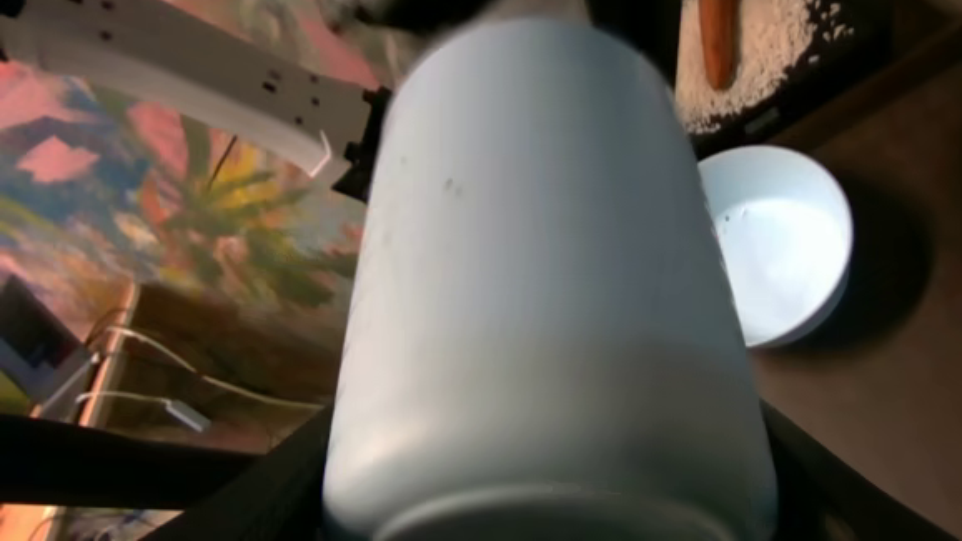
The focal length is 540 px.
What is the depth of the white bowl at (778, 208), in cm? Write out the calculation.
Physical size ≈ 10.5 cm
Opposite edges: (761, 146), (812, 328)
Size in pixels = √((812 − 761)² + (328 − 146)²) = 189 px
Depth = focal length × physical size ÷ size in pixels = 540 × 10.5 ÷ 189 = 30.0 cm
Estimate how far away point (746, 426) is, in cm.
7.1
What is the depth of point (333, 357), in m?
1.758
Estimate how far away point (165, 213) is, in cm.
121.0
